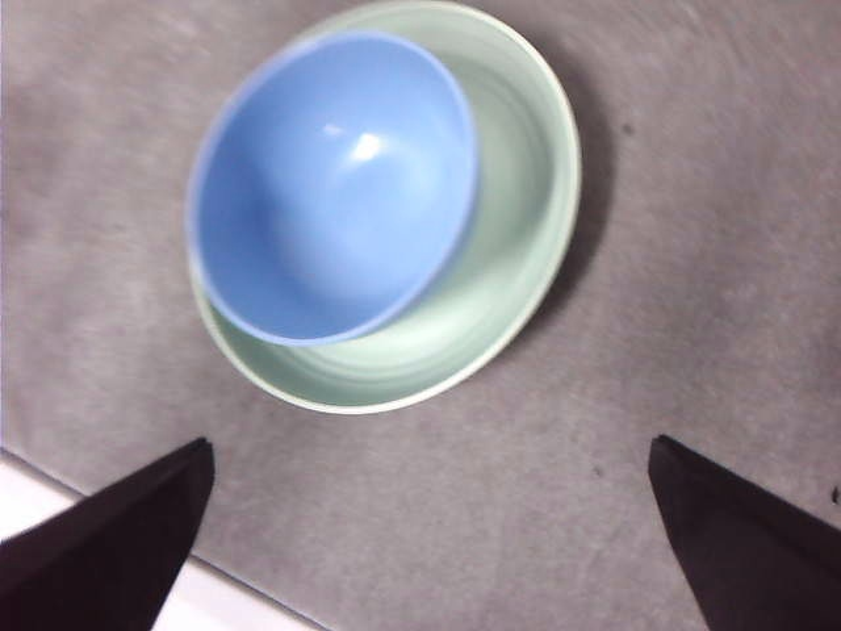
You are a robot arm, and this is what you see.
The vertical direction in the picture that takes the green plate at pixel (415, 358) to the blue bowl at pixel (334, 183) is up.
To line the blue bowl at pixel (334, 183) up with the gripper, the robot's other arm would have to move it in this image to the right.
